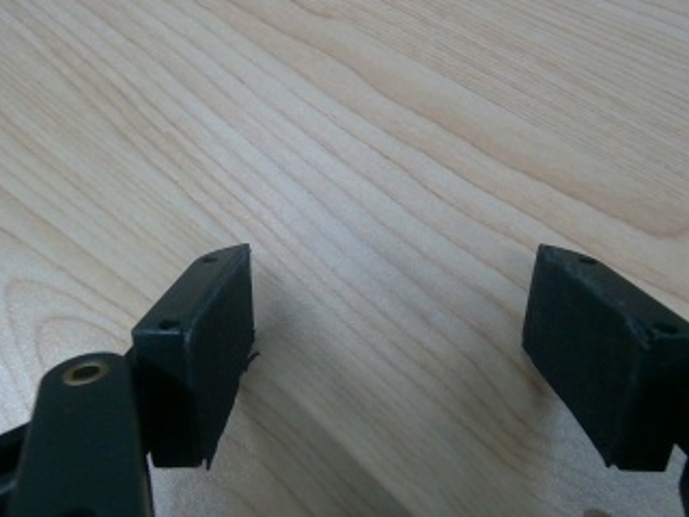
Query: Do you think pixel (392, 345) or pixel (479, 194) is closer to the camera?
Result: Pixel (392, 345).
Query: Depth to pixel (46, 270), please.
Result: 11.8 cm.
Query: Tell me the distance from the viewpoint to pixel (59, 154).
Result: 13.8 cm.
Query: Pixel (115, 57) or pixel (91, 259), which one's closer?
Result: Pixel (91, 259).
Query: In this picture, how far from the camera is pixel (485, 145)?
Result: 13.7 cm.
Query: Next, the distance between pixel (392, 345) and pixel (91, 259).
Result: 8.0 cm.
